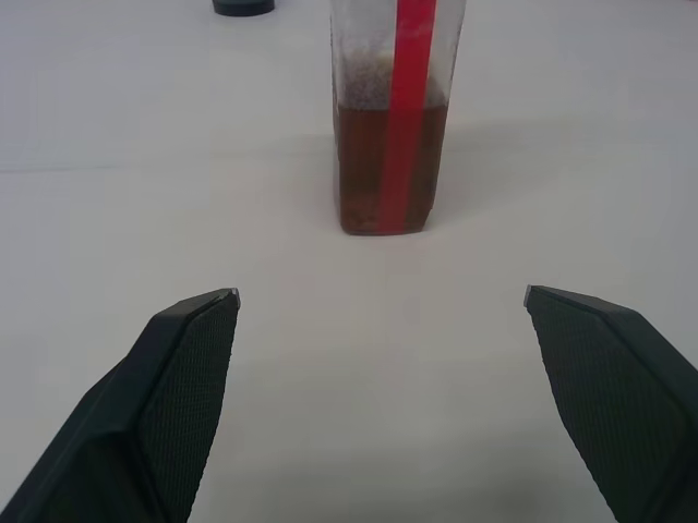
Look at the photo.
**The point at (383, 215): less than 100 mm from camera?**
no

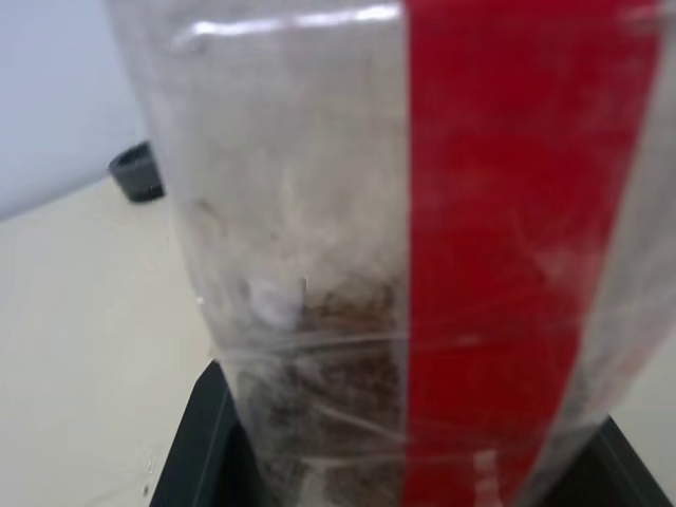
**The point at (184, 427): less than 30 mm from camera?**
no

